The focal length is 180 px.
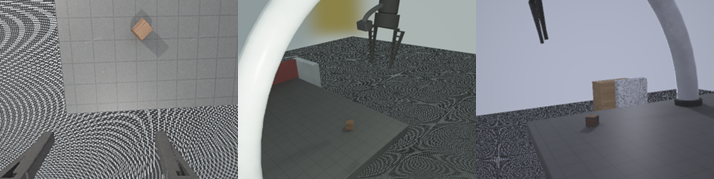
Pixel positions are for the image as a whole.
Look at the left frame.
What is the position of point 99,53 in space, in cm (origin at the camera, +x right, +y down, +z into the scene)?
(-3.7, -6.9, 34.0)

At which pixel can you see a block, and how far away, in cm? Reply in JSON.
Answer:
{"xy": [142, 29], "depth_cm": 30.7}

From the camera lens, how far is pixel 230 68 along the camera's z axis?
0.351m

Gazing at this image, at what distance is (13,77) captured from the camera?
45.96 inches

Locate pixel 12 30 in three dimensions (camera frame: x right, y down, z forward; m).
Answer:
(-0.635, -0.354, 1.109)

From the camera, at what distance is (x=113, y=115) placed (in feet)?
4.050

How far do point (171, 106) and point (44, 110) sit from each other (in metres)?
1.045

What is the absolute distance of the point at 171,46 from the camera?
34.0cm

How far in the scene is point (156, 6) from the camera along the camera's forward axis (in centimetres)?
32.4

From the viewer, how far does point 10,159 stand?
1.283 metres

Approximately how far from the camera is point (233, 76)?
1.164 feet

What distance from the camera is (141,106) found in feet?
1.193

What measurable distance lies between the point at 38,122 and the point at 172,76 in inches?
43.85

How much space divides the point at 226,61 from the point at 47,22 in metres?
1.052
